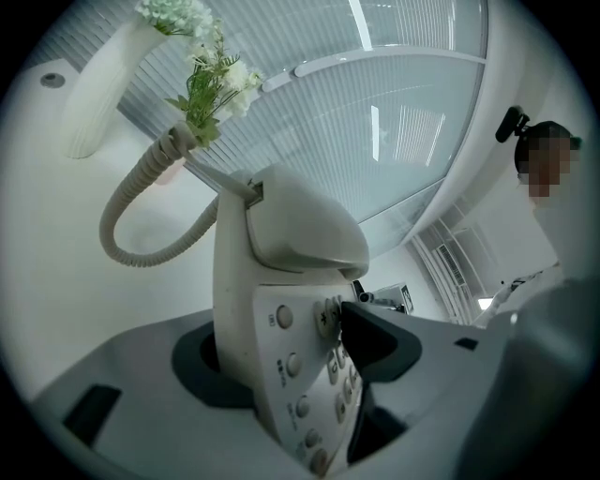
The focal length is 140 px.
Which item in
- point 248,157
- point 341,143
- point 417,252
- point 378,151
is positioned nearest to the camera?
point 248,157

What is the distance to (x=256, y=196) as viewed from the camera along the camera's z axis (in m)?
0.055

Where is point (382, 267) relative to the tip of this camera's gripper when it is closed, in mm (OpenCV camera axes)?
(1838, 608, 2816)

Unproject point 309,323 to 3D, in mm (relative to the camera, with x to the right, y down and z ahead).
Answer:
(5, 44, 66)

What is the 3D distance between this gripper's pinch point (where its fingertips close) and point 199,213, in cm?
36.6

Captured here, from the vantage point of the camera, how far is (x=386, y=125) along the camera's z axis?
0.451 m

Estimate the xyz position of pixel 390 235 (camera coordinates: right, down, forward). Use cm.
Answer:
(134.5, -4.3, 191.7)

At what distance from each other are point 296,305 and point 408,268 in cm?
375.1

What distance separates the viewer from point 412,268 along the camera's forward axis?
2755mm

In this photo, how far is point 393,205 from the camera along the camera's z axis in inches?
43.58

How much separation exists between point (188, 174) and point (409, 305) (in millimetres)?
614

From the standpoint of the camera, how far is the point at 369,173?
68.8 centimetres

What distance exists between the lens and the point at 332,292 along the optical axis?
0.094m

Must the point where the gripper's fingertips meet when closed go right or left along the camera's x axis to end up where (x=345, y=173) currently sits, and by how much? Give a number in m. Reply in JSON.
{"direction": "right", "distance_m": 0.210}

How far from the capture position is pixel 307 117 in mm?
370

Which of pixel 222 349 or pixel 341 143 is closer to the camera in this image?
pixel 222 349

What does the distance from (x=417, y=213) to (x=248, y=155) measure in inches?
81.91

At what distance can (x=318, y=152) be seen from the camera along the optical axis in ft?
1.631

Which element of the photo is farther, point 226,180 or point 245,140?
point 245,140

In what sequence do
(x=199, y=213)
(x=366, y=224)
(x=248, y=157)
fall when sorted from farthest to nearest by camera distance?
(x=366, y=224), (x=248, y=157), (x=199, y=213)

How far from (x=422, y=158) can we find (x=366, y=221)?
66.0 cm

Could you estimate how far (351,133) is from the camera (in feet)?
1.508

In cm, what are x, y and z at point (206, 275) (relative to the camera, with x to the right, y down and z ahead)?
(-20.7, 8.0, 27.3)

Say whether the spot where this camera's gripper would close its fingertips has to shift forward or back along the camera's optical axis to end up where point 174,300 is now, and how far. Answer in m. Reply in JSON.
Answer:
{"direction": "forward", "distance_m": 0.071}

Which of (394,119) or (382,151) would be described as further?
(382,151)

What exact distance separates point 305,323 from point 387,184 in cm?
103.0

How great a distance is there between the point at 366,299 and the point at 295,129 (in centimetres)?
52.1
